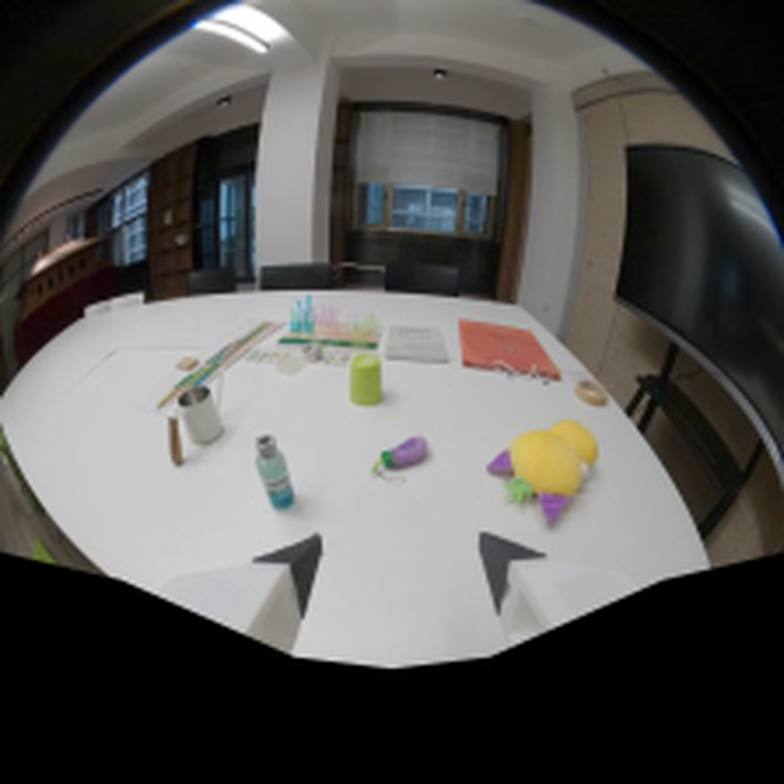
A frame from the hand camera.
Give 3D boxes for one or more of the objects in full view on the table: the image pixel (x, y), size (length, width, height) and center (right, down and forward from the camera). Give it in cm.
1. small blue bottle: [271, 463], [3.5, 2.9, 11.9], [-15.5, 11.6, 37.3] cm
2. purple eggplant toy: [411, 453], [8.8, 3.0, 3.1], [1.2, 10.8, 48.5] cm

